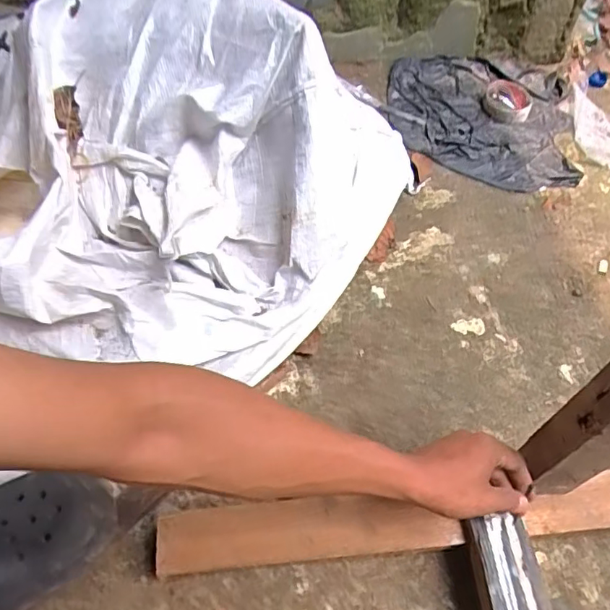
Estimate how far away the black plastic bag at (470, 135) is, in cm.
96.4
